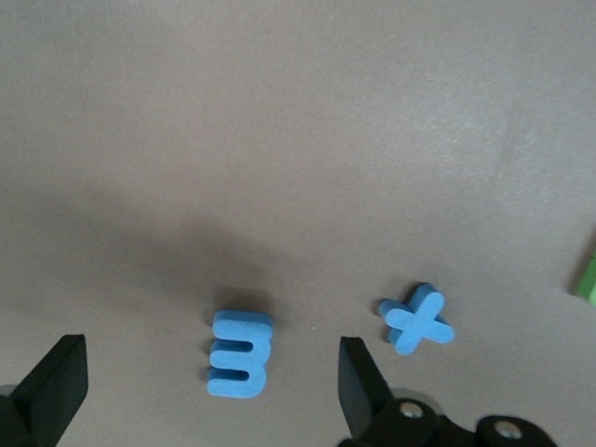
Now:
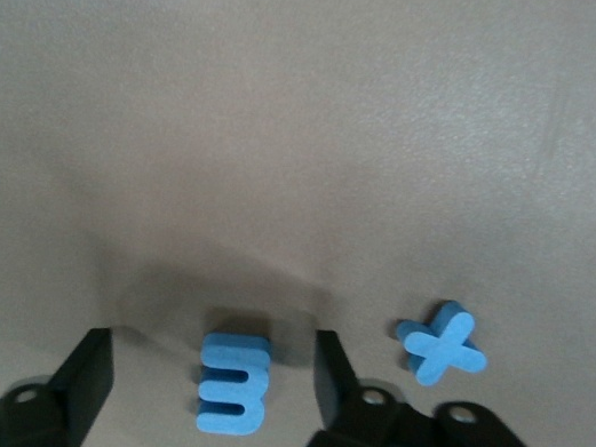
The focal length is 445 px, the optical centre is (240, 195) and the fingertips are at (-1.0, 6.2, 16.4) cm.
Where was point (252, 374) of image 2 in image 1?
[256, 345]
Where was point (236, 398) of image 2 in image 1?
[242, 365]
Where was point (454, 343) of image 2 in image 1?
[427, 318]
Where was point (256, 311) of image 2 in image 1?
[259, 290]
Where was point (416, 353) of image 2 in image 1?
[396, 327]
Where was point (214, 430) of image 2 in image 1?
[222, 394]
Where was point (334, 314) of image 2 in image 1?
[327, 294]
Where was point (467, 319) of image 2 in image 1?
[438, 298]
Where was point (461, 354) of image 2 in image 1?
[433, 328]
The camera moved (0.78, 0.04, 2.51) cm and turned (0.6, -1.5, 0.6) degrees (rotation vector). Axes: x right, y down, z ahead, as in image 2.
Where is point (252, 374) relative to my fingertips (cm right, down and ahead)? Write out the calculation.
Match in image 1: (256, 345)
Lens distortion: small
With the camera's turn undone = (256, 345) rotated by (-0.6, 1.5, -0.6) degrees = (269, 350)
Parallax in y = 350 − 374 = -24 px
Pixels from centre = 350 − 195 = 155 px
Depth = (focal length × move down − pixels from centre × move ahead) ÷ parallax = (445 × 0.04 − 155 × 2.51) ÷ (-24) = (17.8 − 389.05) ÷ (-24) = -371.25 ÷ (-24) = 15.5 cm
Right of the camera = (x − centre x) × depth ÷ focal length = (252 − 240) × 15.5 ÷ 445 = 0.4 cm
Down from the camera = (y − centre y) × depth ÷ focal length = (374 − 195) × 15.5 ÷ 445 = 6.2 cm
Offset = (right, down, depth) − fingertips = (0.4, 6.2, 15.5) − (-1.0, 6.2, 16.4) = (1.4, 0.0, -0.9) cm
If I closed now, would that point be between the fingertips? yes
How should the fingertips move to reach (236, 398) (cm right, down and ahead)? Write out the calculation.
Match in image 1: (242, 365)
Lens distortion: small
With the camera's turn undone = (242, 365) rotated by (-0.6, 1.5, -0.6) degrees = (255, 370)
Parallax in y = 370 − 398 = -28 px
Pixels from centre = 370 − 195 = 175 px
Depth = (focal length × move down − pixels from centre × move ahead) ÷ parallax = (445 × 0.04 − 175 × 2.51) ÷ (-28) = (17.8 − 439.25) ÷ (-28) = -421.45 ÷ (-28) = 15.1 cm
Right of the camera = (x − centre x) × depth ÷ focal length = (236 − 240) × 15.1 ÷ 445 = -0.1 cm
Down from the camera = (y − centre y) × depth ÷ focal length = (398 − 195) × 15.1 ÷ 445 = 6.9 cm
Offset = (right, down, depth) − fingertips = (-0.1, 6.9, 15.1) − (-1.0, 6.2, 16.4) = (0.9, 0.7, -1.3) cm
If I closed now, would that point be between the fingertips? yes
